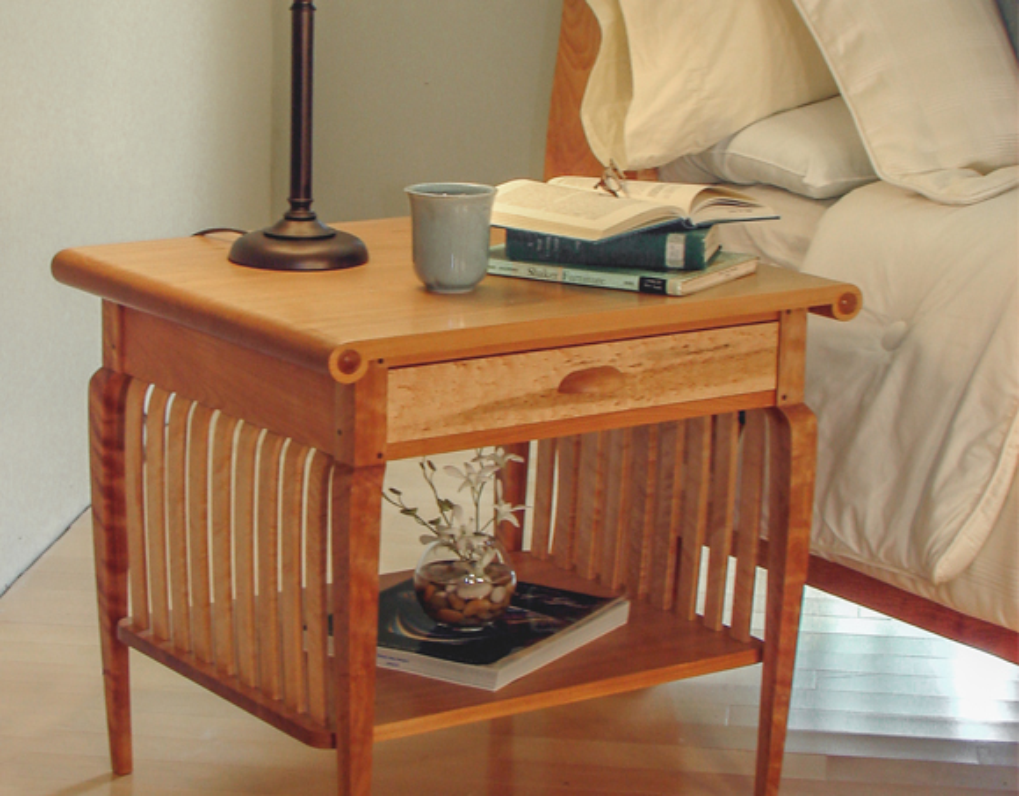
Q: Compute the real length of the flower arrangement @ x=464, y=545. (Unit: metres) Return JSON.
A: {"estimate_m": 0.19}
Q: The flower arrangement @ x=464, y=545 and the white bed pillow @ x=786, y=153: which one is nearer to the camera? Return JSON.
A: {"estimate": "flower arrangement"}
Q: Camera distance of the magazine on shelf? (Unit: metres) Return JSON.
A: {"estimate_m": 2.11}
